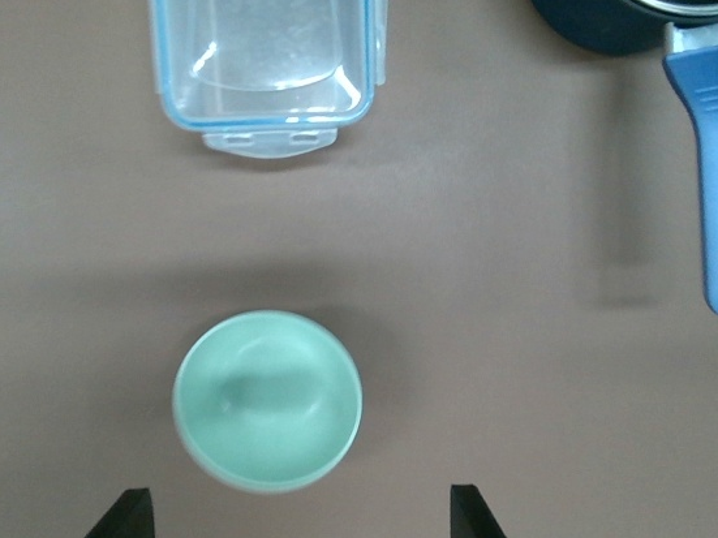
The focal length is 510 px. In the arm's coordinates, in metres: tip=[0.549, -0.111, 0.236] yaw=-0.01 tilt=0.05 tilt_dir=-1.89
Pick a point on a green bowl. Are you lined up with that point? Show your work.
Green bowl: at (267, 391)
Spot straight below the gripper: (322, 343)
Gap right in the picture ≈ -0.045 m
Gap up in the picture ≈ -0.040 m
Picture right, in the arm's axes = (cos(yaw), sin(yaw)) = (cos(-0.01), sin(-0.01)) = (1.000, -0.010)
Picture up, in the arm's axes = (-sin(yaw), cos(yaw)) = (0.010, 1.000)
Move = gap right * picture right + gap up * picture up = -0.045 * (1.000, -0.010) + (-0.040) * (0.010, 1.000) = (-0.045, -0.040) m
Target = tip + move = (0.549, -0.111) + (-0.045, -0.040) = (0.504, -0.151) m
Length of the move = sqrt((-0.045)^2 + (-0.040)^2) = 0.060 m
Lined up (within 0.02 m)? 0.060 >= 0.02, so no
